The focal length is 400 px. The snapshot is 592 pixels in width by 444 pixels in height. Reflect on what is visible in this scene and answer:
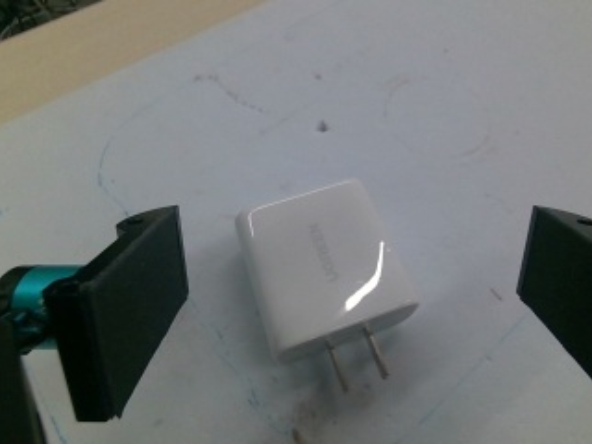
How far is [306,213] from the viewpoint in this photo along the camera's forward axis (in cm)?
13.4

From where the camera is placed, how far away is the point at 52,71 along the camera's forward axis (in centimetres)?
21.2

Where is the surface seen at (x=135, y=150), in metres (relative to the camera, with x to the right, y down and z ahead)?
(-0.068, -0.030, 0.173)

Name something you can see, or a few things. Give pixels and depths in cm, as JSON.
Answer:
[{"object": "white wall charger", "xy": [326, 278], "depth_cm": 12.2}]

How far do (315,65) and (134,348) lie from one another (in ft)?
0.53

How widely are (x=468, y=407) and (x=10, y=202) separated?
0.18m

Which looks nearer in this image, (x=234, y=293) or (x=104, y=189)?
(x=234, y=293)

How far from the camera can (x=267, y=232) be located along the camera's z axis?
0.428 ft

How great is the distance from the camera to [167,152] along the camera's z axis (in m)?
0.17

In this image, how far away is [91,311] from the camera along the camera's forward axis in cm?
6.8

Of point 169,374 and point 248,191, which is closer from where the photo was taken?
point 169,374

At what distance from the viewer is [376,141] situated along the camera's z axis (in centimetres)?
17.4

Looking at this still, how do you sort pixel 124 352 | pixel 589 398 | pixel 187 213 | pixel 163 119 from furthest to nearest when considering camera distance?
1. pixel 163 119
2. pixel 187 213
3. pixel 589 398
4. pixel 124 352

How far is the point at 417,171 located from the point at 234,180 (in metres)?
0.08

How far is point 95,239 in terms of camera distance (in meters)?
0.15

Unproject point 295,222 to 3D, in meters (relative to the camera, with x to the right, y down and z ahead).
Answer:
(0.000, 0.000, 0.132)

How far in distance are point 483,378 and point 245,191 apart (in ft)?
0.35

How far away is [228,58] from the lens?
20.1 cm
